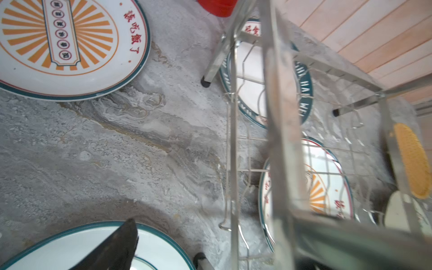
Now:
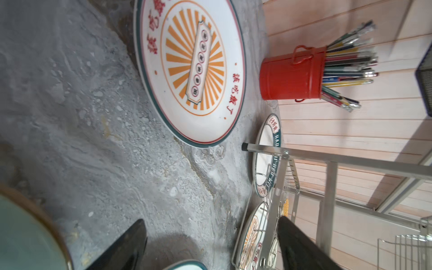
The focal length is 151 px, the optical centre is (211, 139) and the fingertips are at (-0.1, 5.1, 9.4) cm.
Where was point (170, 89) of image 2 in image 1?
[25, 64]
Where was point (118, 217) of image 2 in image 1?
[13, 187]
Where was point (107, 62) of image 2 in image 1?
out of view
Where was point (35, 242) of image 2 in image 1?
out of view
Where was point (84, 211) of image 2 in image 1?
out of view
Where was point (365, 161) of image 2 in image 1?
out of view
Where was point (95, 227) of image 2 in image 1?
out of view
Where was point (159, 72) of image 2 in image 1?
[2, 57]
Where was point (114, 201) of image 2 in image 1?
[3, 174]
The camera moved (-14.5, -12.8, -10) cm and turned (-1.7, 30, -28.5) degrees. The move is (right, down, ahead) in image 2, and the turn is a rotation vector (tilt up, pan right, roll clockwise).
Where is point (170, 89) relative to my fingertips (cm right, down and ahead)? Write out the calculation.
Match in image 1: (25, 64)
Lens distortion: small
With the camera's turn undone = (25, 64) rotated by (1.7, -30, 28.5) degrees = (-343, -403)
Shift in x = -343 - 170 = -513 px
Pixels from centre = -343 - 211 = -554 px
Depth = (focal length · move right - pixels from centre · move ahead) / shift = (151 · (-14.5) - (-554) · (-10)) / (-513) = (-2189.5 - 5540) / (-513) = -7729.5 / (-513) = 15.1 cm
Right of the camera ≈ -4.1 cm
Down from the camera ≈ -4.7 cm
From the fingertips = (right, down, depth) - fingertips = (-4.1, -4.7, 15.1) - (-0.1, 5.1, 9.4) = (-4.0, -9.8, 5.7) cm
If I closed now, would that point be between the fingertips? no
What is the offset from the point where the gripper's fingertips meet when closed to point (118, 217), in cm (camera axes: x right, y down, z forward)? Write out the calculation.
Match in image 1: (13, 187)
Lens distortion: small
With the camera's turn undone = (13, 187) rotated by (1.7, -30, 28.5) degrees = (-1001, -208)
Shift in x = -1001 - 118 = -1119 px
Pixels from centre = -1001 - 211 = -1212 px
Depth = (focal length · move right - pixels from centre · move ahead) / shift = (151 · (-14.5) - (-1212) · (-10)) / (-1119) = (-2189.5 - 12120) / (-1119) = -14309.5 / (-1119) = 12.8 cm
Right of the camera ≈ -7.9 cm
Down from the camera ≈ 6.1 cm
From the fingertips = (right, down, depth) - fingertips = (-7.9, 6.1, 12.8) - (-0.1, 5.1, 9.4) = (-7.8, 1.0, 3.4) cm
If I closed now, would that point be between the fingertips? no
